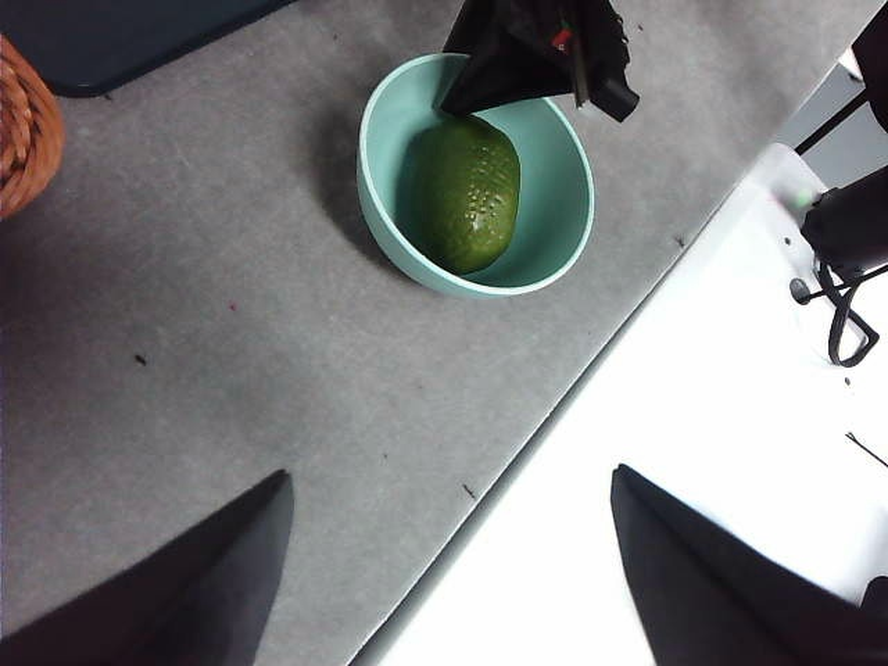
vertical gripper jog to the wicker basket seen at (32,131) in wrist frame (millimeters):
61 up
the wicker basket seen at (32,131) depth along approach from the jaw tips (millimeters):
116
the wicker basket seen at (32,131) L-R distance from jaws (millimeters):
142 left
